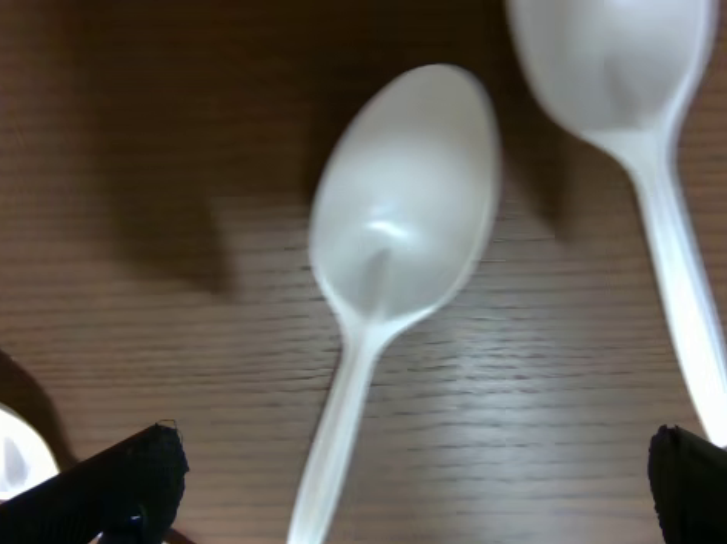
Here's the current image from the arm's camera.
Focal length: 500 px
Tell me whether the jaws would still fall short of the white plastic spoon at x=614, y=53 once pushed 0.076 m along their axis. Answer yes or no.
no

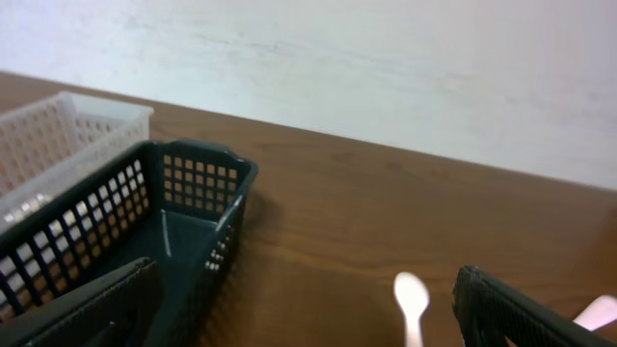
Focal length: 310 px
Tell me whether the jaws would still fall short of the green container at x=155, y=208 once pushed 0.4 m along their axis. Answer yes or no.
no

